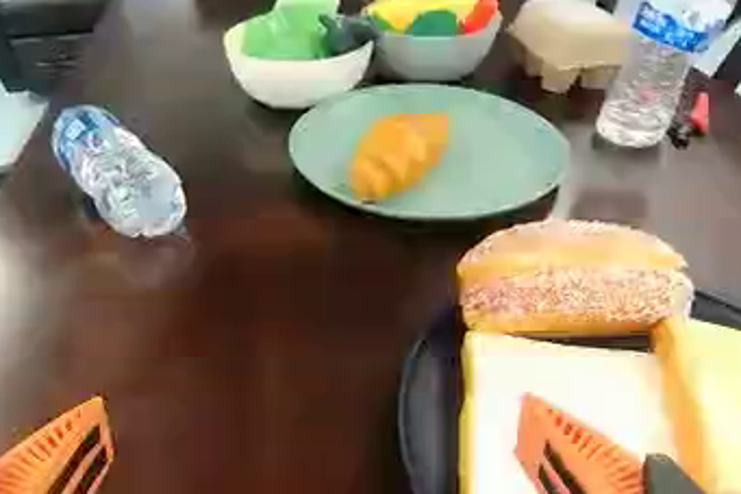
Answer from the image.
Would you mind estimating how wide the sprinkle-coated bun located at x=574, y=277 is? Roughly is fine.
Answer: 7 cm
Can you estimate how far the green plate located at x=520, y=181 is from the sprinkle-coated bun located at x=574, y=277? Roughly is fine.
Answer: 20 cm
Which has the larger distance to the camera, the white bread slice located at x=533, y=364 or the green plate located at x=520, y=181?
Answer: the green plate
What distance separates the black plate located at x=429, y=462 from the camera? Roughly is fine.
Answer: 26 cm
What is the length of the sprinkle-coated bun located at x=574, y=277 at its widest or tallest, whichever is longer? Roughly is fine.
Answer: 13 cm
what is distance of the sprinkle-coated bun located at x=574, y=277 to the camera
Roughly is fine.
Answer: 28 cm
